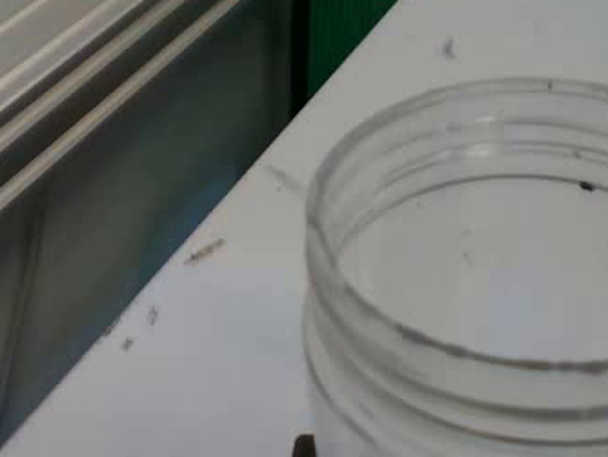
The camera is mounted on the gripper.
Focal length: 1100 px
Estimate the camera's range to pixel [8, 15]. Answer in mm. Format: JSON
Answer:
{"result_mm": 572}
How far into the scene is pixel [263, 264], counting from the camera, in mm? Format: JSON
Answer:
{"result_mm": 410}
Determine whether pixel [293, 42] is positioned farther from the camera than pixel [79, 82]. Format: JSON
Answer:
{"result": true}
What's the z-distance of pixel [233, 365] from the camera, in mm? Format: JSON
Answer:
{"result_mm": 371}
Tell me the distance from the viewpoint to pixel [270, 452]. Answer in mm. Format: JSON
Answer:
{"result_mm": 341}
